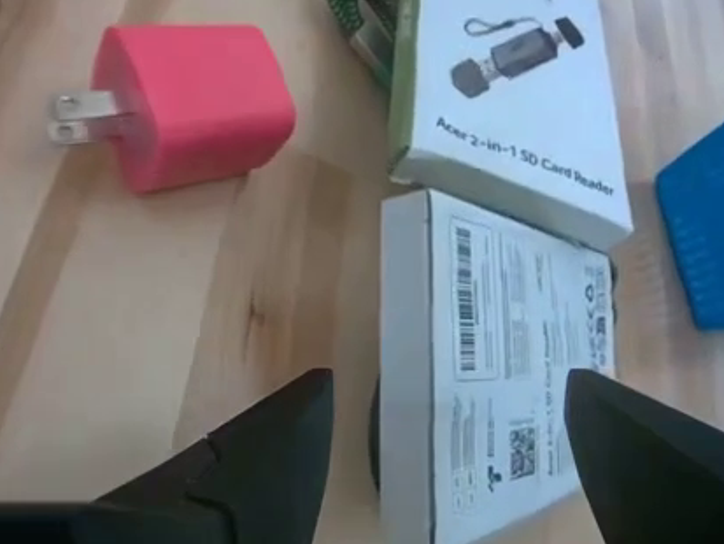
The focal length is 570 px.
Query: Can you tell me whether the white Acer card-reader box at <511, 95> or the pink plug charger is farther from the gripper's fingertips?
Result: white Acer card-reader box
Query: Is the white labelled box at <493, 376> within 80 mm of the gripper's fingertips, taking the shortest straight path?
Result: yes
